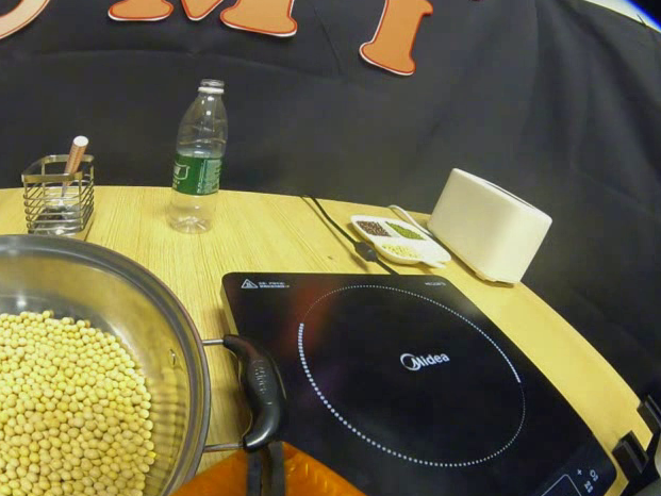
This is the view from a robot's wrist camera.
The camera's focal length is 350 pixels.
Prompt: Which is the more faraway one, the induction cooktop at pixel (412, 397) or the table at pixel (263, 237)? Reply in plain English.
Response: The table, I'd say.

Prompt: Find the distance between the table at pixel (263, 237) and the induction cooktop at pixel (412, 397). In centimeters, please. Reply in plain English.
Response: The distance is about 34.5 cm.

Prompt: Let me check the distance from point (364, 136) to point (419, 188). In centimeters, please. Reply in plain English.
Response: ~24.1 cm

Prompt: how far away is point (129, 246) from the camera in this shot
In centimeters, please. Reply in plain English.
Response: The depth is 36.1 cm.

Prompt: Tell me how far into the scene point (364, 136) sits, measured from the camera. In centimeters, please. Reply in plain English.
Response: Somewhere near 76.2 cm.

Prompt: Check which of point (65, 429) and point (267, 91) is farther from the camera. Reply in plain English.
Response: Point (267, 91) lies farther out.

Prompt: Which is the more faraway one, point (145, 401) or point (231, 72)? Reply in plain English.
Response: I'd go with point (231, 72).

